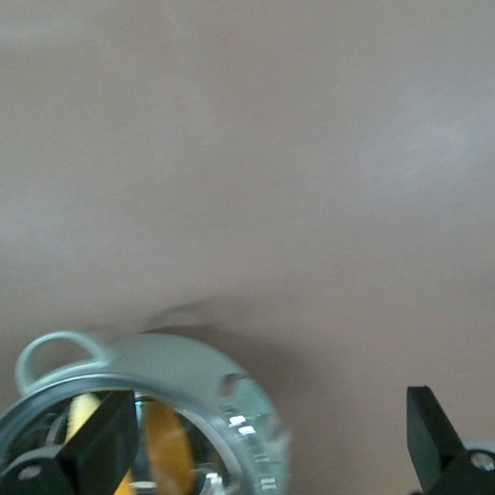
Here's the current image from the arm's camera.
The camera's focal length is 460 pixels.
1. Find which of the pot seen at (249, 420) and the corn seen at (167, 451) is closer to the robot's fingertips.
the pot
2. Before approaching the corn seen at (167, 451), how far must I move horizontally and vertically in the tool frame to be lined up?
left by 10.5 cm; down by 15.8 cm
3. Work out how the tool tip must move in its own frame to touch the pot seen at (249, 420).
left by 3.3 cm; down by 12.5 cm; forward by 20.1 cm
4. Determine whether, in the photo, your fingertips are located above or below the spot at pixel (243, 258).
below
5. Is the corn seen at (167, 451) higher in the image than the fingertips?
no
